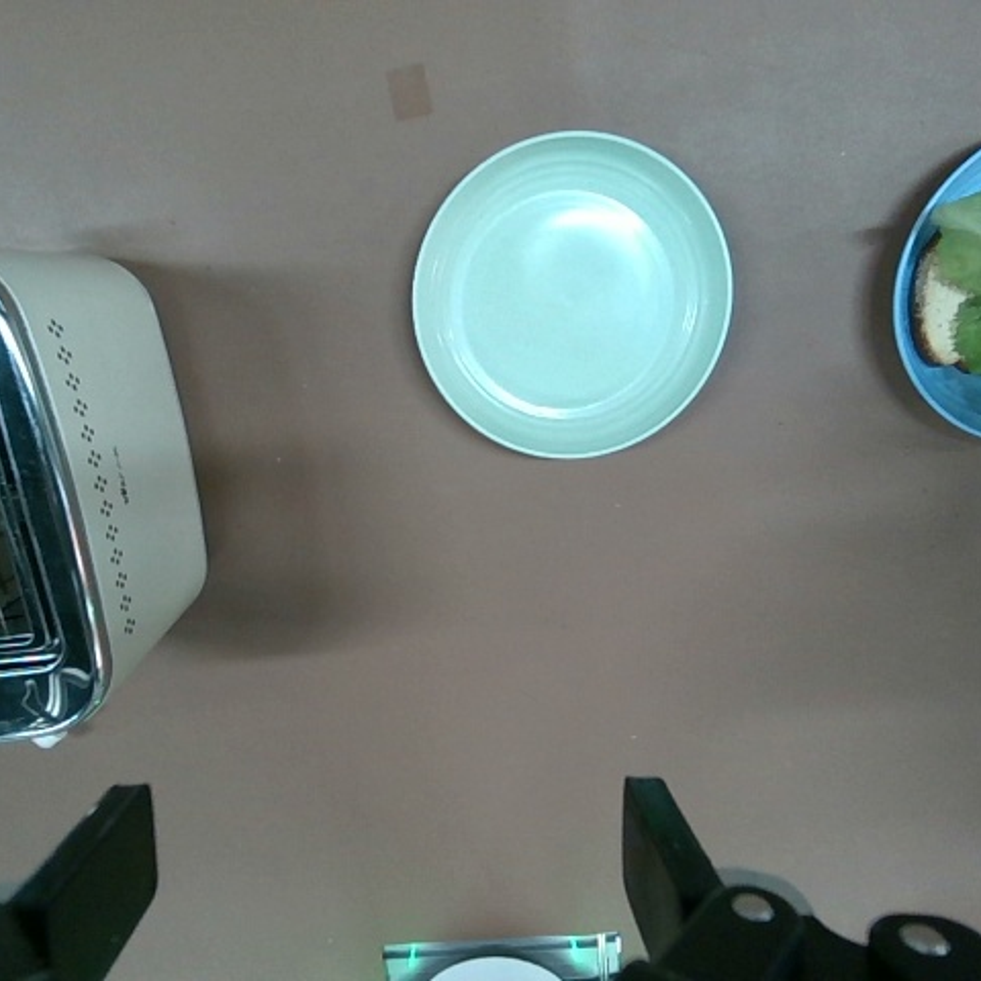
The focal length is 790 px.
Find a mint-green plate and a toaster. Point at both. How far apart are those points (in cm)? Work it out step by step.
Mint-green plate: pixel (575, 266), depth ≈ 50.2 cm
Toaster: pixel (9, 379), depth ≈ 35.7 cm
Difference across the image ≈ 29.6 cm
Depth difference = 50.2 − 35.7 = 14.5 cm
Distance = √(difference across the image² + depth difference²) = √(29.6² + 14.5²) = 33.0 cm
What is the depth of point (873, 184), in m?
0.49
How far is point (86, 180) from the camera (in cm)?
50.6
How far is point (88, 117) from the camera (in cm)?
49.6
